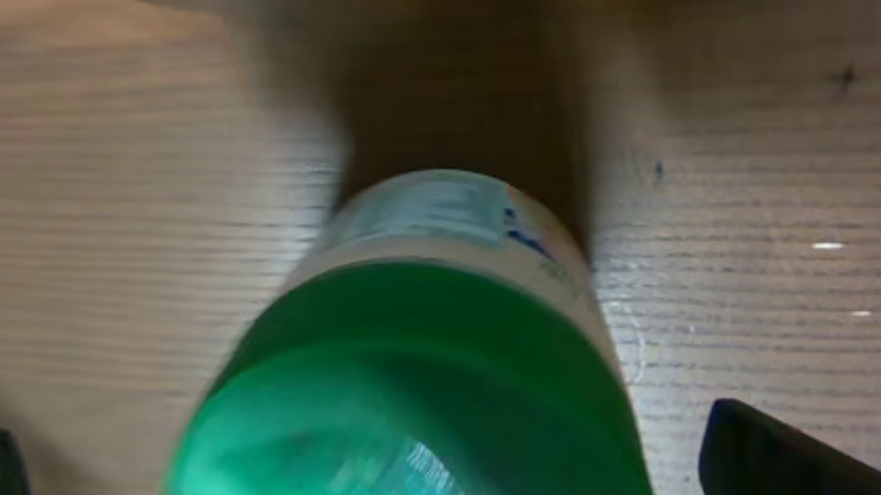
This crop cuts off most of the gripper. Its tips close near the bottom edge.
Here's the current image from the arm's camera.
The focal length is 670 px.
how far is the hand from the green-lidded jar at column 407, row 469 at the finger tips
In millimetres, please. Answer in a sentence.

The distance from the fingertips to the green-lidded jar at column 407, row 469 is 16 mm.

